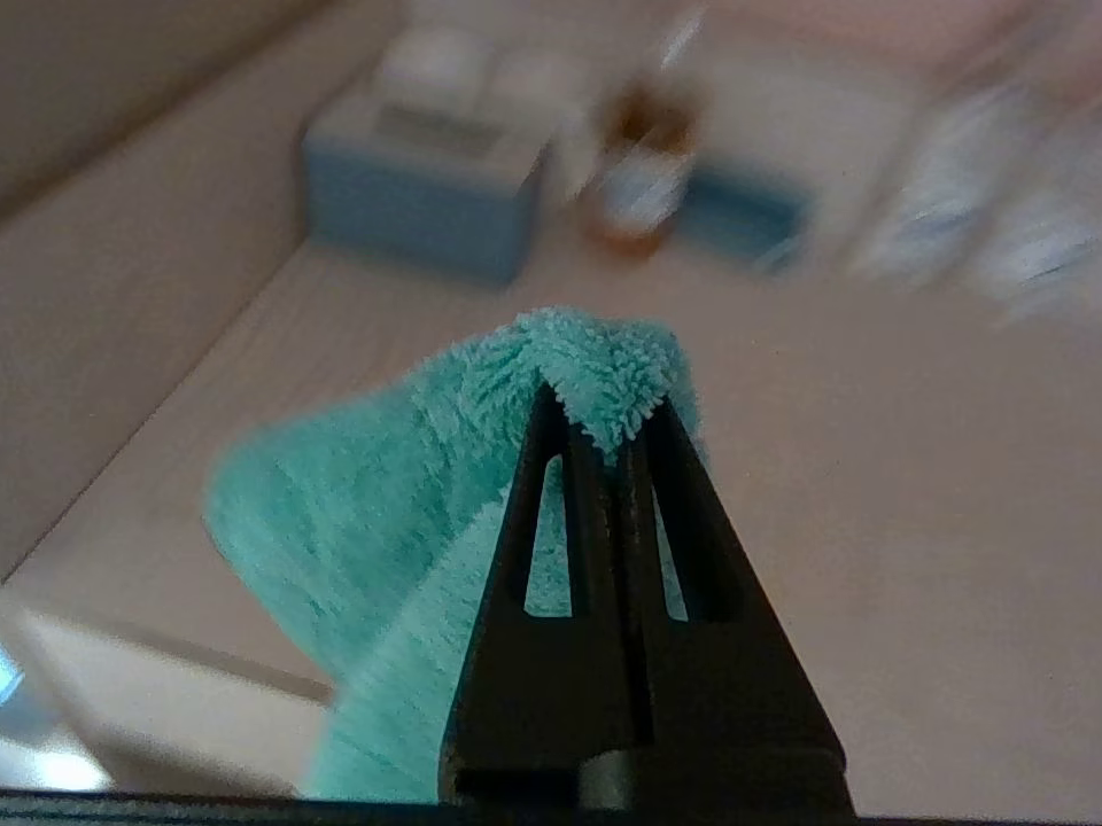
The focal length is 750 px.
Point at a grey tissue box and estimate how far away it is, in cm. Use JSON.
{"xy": [420, 176], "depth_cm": 49.8}
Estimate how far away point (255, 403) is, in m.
0.442
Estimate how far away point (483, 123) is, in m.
0.550
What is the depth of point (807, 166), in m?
0.636
